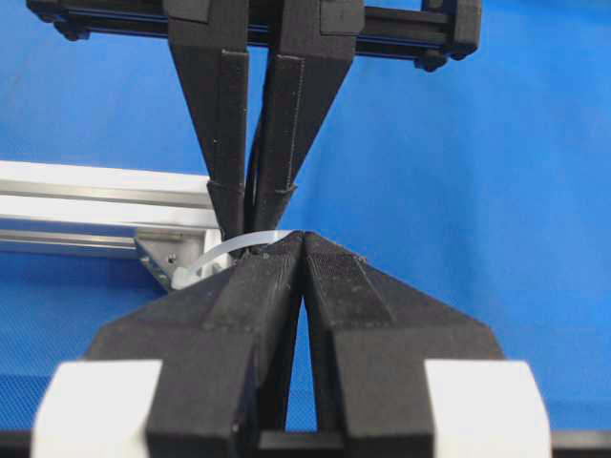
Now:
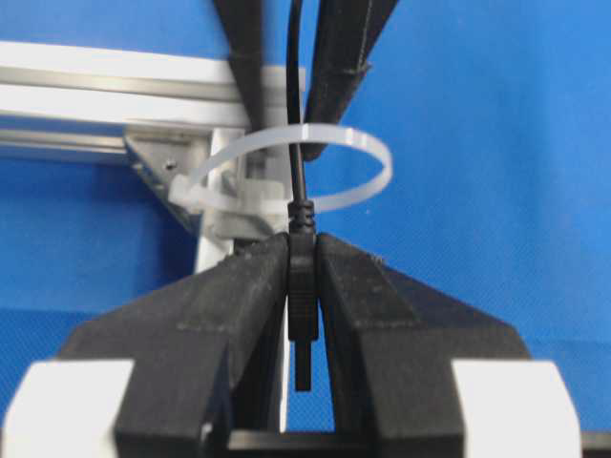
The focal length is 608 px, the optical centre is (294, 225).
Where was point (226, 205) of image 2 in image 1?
hidden
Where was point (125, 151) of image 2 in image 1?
[134, 247]
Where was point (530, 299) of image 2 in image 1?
hidden
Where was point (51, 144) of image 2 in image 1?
[73, 243]
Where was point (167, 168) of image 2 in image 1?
[169, 261]
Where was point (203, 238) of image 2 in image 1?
hidden
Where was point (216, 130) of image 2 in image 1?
[208, 231]
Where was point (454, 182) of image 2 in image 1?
[400, 268]
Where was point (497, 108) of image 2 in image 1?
[435, 207]
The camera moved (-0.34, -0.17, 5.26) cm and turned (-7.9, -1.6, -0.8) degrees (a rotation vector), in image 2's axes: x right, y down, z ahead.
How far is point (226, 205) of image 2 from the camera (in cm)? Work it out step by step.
Match in image 1: hidden, so can't triangulate
Depth ≈ 18.1 cm
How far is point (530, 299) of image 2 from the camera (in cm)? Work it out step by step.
Match in image 1: hidden, so can't triangulate
Depth ≈ 21.5 cm
